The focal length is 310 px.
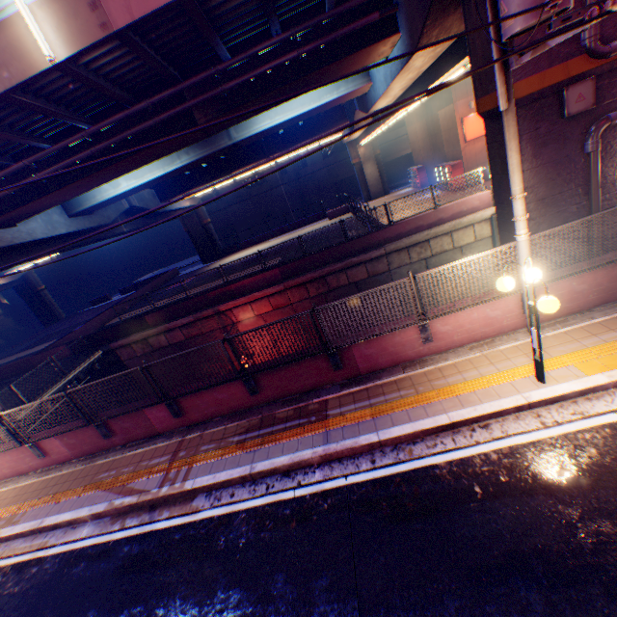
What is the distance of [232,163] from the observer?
26.3 meters

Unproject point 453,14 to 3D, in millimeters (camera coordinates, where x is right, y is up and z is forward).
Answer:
(3799, 7687, 8078)

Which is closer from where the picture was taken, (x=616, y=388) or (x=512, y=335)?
(x=616, y=388)

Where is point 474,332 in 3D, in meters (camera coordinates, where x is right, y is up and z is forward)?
(3.97, -0.56, 7.37)

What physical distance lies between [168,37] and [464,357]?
1136cm

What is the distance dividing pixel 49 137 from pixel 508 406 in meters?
16.0

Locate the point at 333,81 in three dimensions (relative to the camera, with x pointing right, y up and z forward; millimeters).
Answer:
(308, 2842, 3861)

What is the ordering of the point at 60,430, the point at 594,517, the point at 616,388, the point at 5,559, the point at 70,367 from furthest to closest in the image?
1. the point at 70,367
2. the point at 60,430
3. the point at 5,559
4. the point at 616,388
5. the point at 594,517

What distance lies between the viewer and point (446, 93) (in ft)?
70.9

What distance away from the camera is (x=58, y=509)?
755 centimetres

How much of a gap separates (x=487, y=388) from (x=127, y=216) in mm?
27575

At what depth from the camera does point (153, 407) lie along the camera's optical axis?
8477 mm

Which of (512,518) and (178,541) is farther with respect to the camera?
(178,541)

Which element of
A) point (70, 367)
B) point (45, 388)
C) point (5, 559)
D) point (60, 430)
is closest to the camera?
point (5, 559)

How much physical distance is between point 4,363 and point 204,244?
881 inches

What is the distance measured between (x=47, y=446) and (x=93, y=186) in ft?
33.3

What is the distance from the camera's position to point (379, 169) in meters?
35.5

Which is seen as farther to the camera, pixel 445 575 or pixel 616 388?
pixel 616 388

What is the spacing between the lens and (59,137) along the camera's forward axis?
11.0 m

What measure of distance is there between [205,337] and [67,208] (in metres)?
10.4

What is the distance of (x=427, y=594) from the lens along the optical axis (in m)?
3.88

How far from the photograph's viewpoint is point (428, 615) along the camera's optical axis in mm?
3709

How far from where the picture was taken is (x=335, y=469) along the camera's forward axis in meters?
5.98
